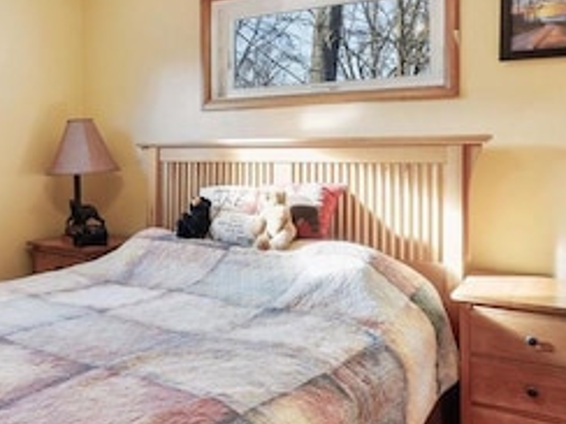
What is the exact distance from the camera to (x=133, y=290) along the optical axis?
231cm

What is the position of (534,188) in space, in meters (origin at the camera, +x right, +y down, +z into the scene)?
(0.98, -0.11, 2.70)

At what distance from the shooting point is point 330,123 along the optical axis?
119 inches

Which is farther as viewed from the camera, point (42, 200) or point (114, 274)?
point (42, 200)

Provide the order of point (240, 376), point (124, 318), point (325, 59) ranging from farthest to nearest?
point (325, 59), point (124, 318), point (240, 376)

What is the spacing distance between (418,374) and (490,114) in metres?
1.24

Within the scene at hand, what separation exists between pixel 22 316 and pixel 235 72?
1889 millimetres

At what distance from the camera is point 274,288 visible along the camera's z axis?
7.46ft

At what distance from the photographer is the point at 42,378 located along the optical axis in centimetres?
135

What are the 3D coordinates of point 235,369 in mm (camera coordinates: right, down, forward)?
(-132, 378, 1486)

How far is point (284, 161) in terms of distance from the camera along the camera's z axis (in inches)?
117

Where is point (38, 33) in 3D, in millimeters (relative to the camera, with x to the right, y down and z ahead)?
(-1477, -1075, 3314)

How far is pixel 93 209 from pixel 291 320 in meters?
1.75

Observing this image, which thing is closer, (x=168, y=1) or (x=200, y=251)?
(x=200, y=251)

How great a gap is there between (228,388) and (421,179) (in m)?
1.60

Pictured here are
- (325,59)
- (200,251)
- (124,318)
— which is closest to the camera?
(124,318)

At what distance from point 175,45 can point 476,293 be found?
2.05 meters

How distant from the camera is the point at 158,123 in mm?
3447

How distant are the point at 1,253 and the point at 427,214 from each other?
223 cm

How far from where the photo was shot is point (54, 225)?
353cm

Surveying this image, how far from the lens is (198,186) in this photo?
318 cm

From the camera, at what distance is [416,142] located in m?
2.67

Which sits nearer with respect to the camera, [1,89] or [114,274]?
[114,274]
